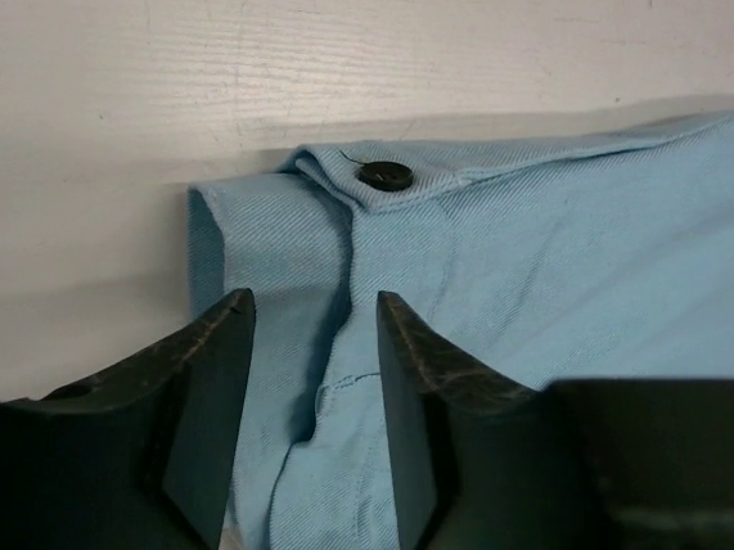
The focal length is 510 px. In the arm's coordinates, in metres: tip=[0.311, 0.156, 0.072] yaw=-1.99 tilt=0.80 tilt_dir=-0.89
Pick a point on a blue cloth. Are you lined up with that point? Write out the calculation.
Blue cloth: pixel (582, 255)
Where the gripper would land, going straight down: (292, 287)
Gap right in the image ≈ 0.156 m
Gap up in the image ≈ -0.005 m (measured parallel to the ground, though from here the point appears above the landing spot)
Image right, in the arm's axes = (cos(yaw), sin(yaw)) = (cos(-1.99), sin(-1.99)) = (-0.407, -0.913)
Image up, in the arm's axes = (-sin(yaw), cos(yaw)) = (0.913, -0.407)
Move = gap right × image right + gap up × image up = 0.156 × (-0.407, -0.913) + (-0.005) × (0.913, -0.407) = (-0.068, -0.140) m
Goal = tip + move = (0.311, 0.156) + (-0.068, -0.140) = (0.243, 0.016) m
Length of the move = √((-0.068)² + (-0.140)²) = 0.156 m
Lined up (within 0.02 m)? 0.156 ≥ 0.02, so no
